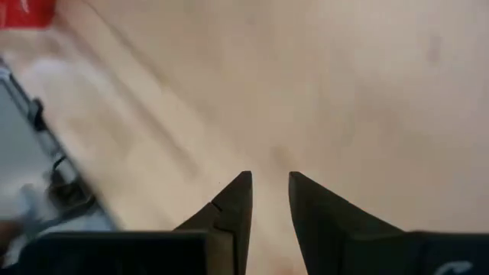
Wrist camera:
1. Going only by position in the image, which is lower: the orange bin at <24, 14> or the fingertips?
the fingertips
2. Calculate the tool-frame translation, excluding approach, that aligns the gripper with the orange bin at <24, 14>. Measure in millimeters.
323 millimeters to the left, 99 millimeters up
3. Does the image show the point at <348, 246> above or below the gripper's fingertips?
below
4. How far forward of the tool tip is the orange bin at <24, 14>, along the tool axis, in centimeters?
29.3 centimeters
